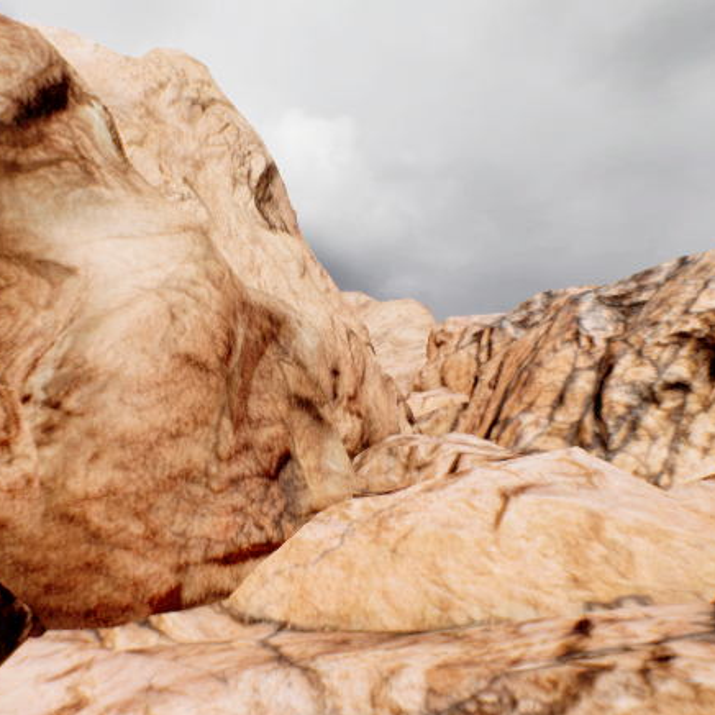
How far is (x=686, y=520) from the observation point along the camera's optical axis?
28.8 feet

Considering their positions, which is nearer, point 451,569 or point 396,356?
point 451,569

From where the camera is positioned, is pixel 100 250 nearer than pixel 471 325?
Yes

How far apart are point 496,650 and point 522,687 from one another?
1037mm

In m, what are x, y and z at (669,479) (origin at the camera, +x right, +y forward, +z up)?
(10.26, 18.36, -4.05)

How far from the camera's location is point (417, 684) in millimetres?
5456

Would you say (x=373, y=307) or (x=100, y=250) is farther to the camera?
(x=373, y=307)

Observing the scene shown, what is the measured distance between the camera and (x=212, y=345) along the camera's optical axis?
29.9ft

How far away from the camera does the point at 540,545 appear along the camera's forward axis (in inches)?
340

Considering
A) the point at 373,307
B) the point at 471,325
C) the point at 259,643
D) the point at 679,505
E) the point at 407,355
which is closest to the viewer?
the point at 259,643

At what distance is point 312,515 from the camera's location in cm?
1090

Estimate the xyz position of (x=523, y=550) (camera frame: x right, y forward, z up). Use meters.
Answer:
(2.61, 8.65, -3.07)

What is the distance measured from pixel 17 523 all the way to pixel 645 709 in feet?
25.8

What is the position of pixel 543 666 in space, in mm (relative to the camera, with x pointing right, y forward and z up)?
(1738, 5161, -2931)

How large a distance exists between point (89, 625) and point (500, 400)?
2299 centimetres

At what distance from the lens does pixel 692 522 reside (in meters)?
8.73

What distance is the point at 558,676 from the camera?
193 inches

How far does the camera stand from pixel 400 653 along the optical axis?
21.1ft

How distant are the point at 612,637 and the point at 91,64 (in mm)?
21644

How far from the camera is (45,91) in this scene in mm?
8958

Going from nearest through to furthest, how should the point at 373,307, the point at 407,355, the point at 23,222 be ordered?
the point at 23,222, the point at 407,355, the point at 373,307

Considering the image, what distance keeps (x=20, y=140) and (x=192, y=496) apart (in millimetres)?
6717

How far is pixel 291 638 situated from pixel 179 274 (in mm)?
6190
